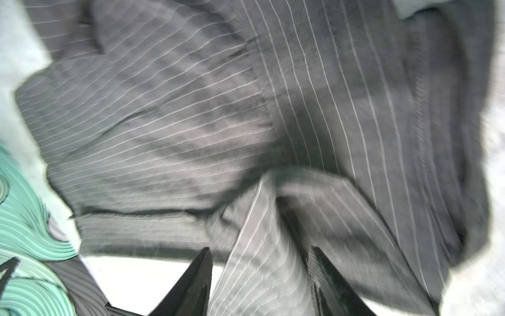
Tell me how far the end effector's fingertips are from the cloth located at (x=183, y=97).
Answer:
7.3 inches
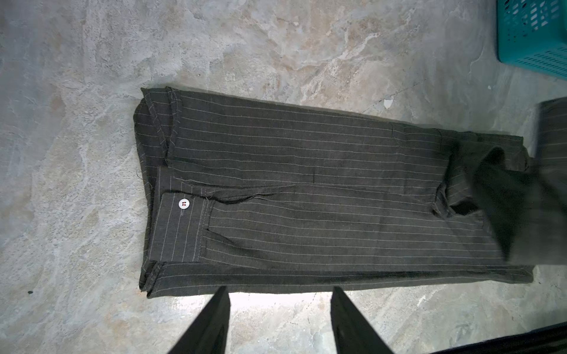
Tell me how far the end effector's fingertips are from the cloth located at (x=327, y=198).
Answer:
8.4 inches
